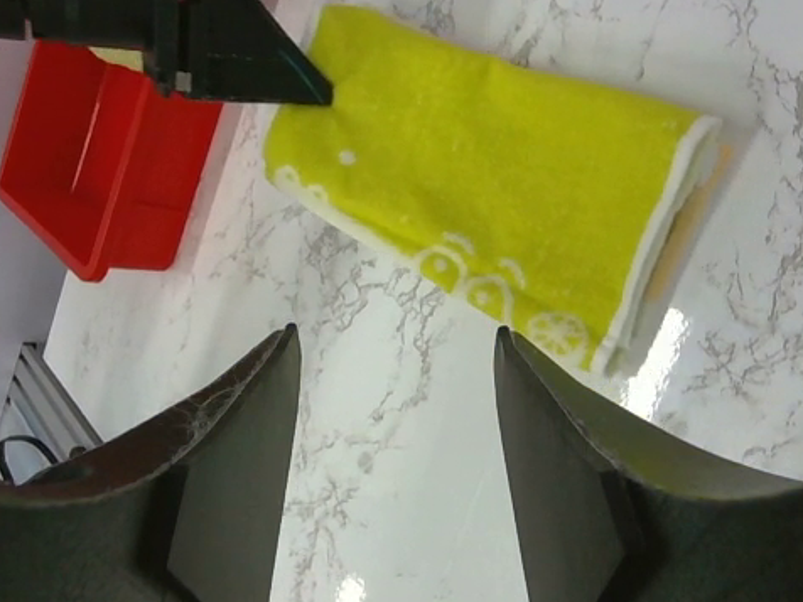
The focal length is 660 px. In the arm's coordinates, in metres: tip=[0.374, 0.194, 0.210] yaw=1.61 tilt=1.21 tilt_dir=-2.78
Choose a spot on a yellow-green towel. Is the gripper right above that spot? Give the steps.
Yellow-green towel: pixel (532, 189)
Where the gripper would land: (680, 375)
Error right in the picture ~ -0.060 m
Error up in the picture ~ 0.097 m
Picture right, in the arm's axes = (cos(yaw), sin(yaw)) = (cos(1.61), sin(1.61)) = (-0.039, 0.999)
Picture up, in the arm's axes = (-sin(yaw), cos(yaw)) = (-0.999, -0.039)
Move = error right * picture right + error up * picture up = -0.060 * (-0.039, 0.999) + 0.097 * (-0.999, -0.039) = (-0.095, -0.064) m
New position = tip + move = (0.374, 0.194) + (-0.095, -0.064) = (0.279, 0.130) m
Length of the move = sqrt((-0.095)**2 + (-0.064)**2) = 0.115 m
Lined up (within 0.02 m)? 0.115 >= 0.02, so no
